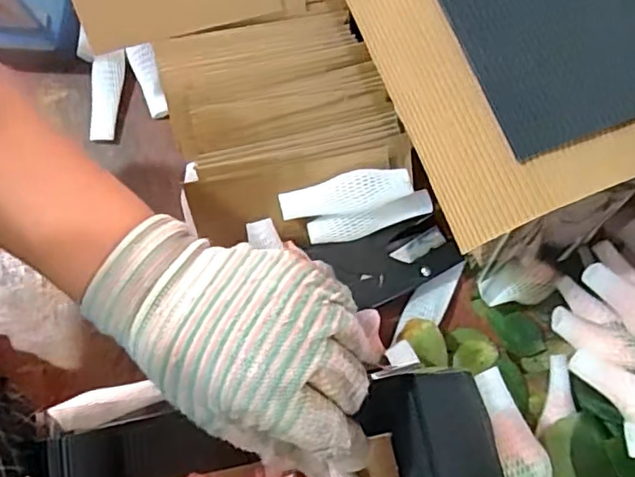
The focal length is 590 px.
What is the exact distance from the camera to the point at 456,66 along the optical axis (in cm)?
32.9

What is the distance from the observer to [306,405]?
0.755 ft

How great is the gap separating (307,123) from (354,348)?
20.0 cm

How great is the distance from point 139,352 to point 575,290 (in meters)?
0.284

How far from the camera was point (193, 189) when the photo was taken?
15.50 inches

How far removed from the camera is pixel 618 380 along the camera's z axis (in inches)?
13.23

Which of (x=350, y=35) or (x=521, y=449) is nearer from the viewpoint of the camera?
(x=521, y=449)

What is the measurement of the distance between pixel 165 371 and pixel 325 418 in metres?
0.069

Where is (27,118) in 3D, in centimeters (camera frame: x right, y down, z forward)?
(-12.7, -5.3, 25.8)

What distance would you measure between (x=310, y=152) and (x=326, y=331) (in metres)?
0.186

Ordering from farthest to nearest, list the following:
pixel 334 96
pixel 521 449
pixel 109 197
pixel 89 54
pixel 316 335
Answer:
pixel 89 54 → pixel 334 96 → pixel 521 449 → pixel 109 197 → pixel 316 335

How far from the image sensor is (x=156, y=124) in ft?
1.554

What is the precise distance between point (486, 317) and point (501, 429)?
3.73 inches

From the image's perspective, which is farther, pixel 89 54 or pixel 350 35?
pixel 89 54

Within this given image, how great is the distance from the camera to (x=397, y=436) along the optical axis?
11.49 inches

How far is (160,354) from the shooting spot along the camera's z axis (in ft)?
0.802

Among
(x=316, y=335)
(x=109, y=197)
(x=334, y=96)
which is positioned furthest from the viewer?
(x=334, y=96)

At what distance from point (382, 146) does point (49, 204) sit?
0.722ft

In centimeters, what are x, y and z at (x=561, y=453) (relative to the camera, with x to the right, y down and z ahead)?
(14.9, 13.2, 35.9)

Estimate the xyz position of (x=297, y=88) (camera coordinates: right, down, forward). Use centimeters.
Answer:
(-1.4, -10.5, 41.2)

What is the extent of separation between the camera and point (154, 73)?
44.9 cm

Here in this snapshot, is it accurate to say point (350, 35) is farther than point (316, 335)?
Yes

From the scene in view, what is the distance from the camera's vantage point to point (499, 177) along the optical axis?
312mm
